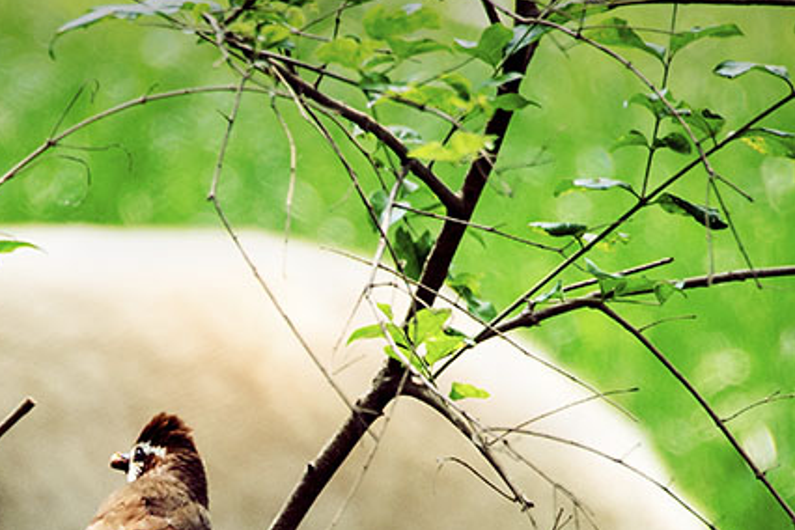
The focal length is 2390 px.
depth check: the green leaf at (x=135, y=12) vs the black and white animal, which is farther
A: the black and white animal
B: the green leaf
A
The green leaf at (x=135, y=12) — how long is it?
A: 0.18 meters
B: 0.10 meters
B
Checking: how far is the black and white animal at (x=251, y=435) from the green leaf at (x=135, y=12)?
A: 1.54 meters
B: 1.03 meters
B
